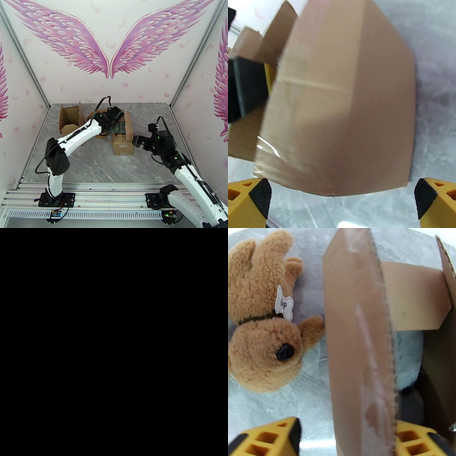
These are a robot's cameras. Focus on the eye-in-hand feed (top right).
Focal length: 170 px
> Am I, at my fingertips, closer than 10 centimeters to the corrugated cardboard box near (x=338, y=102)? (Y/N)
Y
